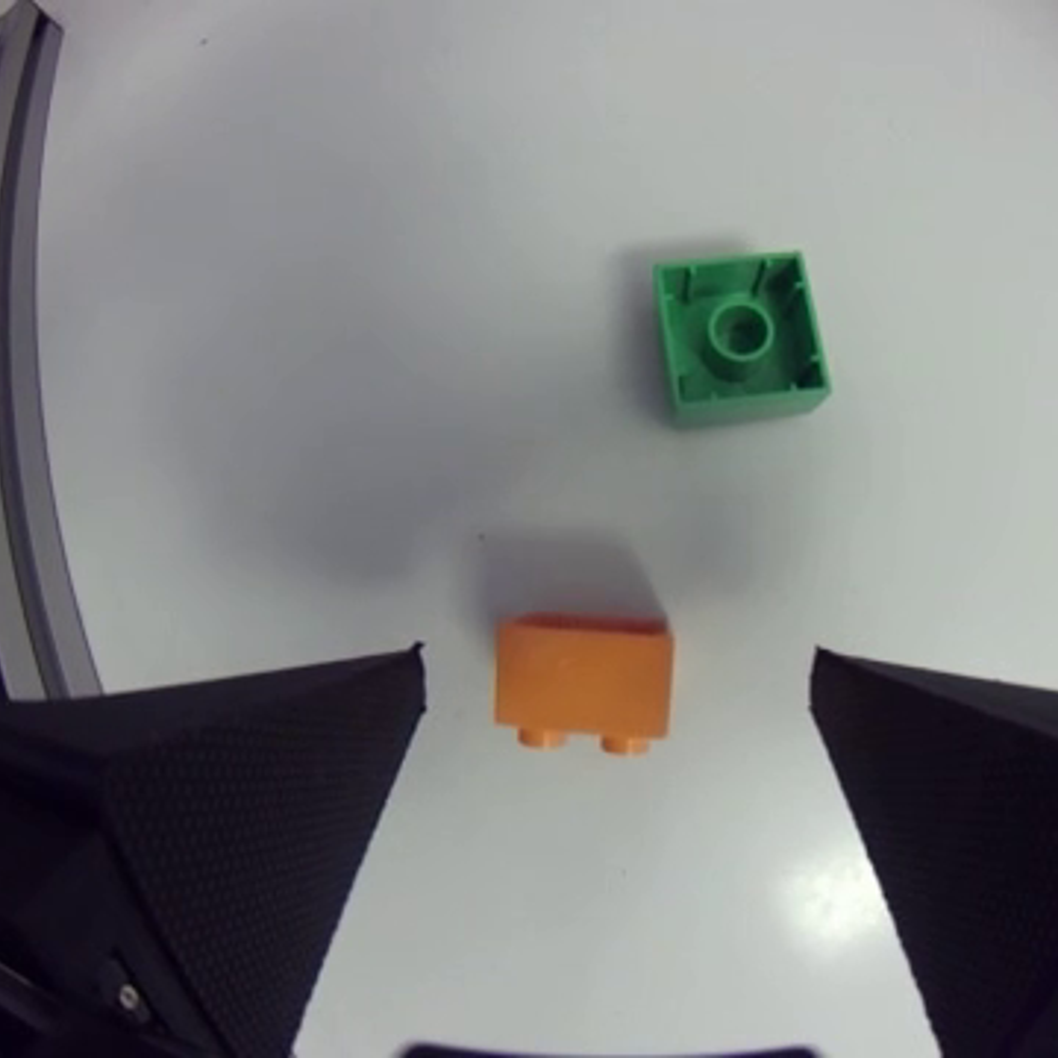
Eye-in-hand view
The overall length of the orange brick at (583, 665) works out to 3.0 centimetres.
